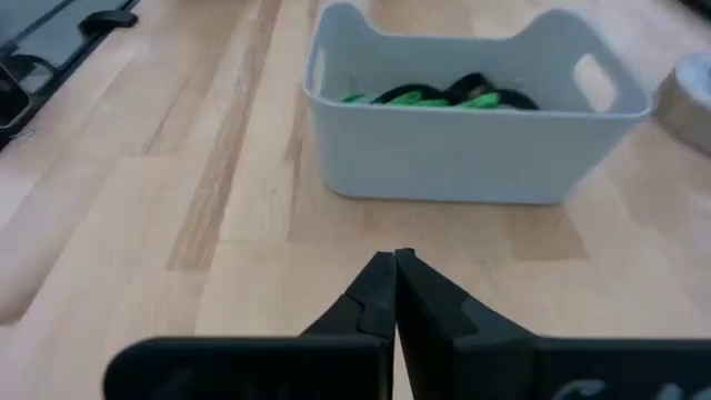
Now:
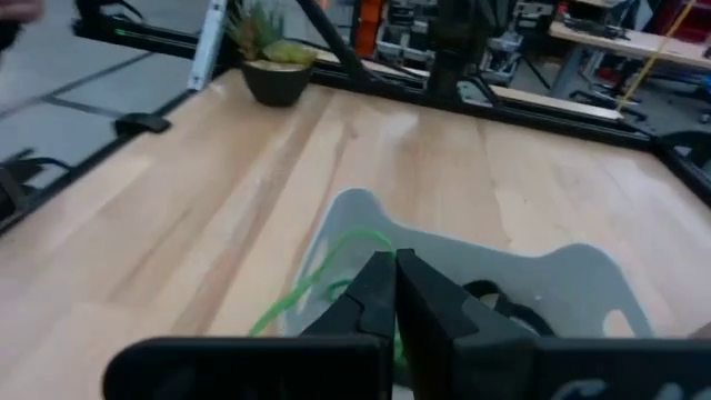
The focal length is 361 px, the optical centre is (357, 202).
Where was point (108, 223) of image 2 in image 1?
[117, 102]
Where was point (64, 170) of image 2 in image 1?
[51, 73]
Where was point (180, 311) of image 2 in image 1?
[210, 149]
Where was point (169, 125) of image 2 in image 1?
[136, 17]
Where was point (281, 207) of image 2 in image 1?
[272, 63]
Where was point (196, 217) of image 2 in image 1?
[195, 84]
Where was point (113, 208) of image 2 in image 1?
[116, 91]
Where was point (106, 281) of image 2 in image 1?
[135, 142]
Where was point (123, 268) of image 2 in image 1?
[147, 130]
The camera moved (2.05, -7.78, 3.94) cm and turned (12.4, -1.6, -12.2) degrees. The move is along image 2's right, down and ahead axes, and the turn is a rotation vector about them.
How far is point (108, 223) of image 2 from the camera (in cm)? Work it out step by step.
Match in image 1: (117, 102)
Lens distortion: small
Corrected for the turn = (117, 102) rotated by (-12.4, 1.6, 12.2) degrees = (159, 139)
Shift in y = 139 - 223 = -84 px
Pixels from centre = 139 - 202 = -63 px
Depth = (focal length * move down - pixels from centre * move ahead) / shift = (361 * (-7.78) - (-63) * 3.94) / (-84) = (-2808.58 - (-248.22)) / (-84) = -2560.36 / (-84) = 30.5 cm
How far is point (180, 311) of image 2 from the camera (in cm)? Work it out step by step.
Match in image 1: (210, 149)
Lens distortion: small
Corrected for the turn = (210, 149) rotated by (-12.4, 1.6, 12.2) degrees = (230, 199)
Shift in y = 199 - 311 = -112 px
Pixels from centre = 199 - 202 = -3 px
Depth = (focal length * move down - pixels from centre * move ahead) / shift = (361 * (-7.78) - (-3) * 3.94) / (-112) = (-2808.58 - (-11.82)) / (-112) = -2796.76 / (-112) = 25.0 cm
